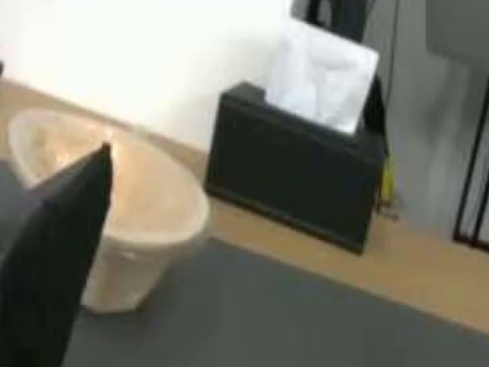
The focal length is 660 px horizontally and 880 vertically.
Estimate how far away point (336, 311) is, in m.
0.606
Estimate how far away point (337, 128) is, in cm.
79.3
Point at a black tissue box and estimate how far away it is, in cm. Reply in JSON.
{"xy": [283, 167], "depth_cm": 75.0}
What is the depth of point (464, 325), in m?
0.669
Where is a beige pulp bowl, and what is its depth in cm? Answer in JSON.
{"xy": [144, 251], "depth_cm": 42.9}
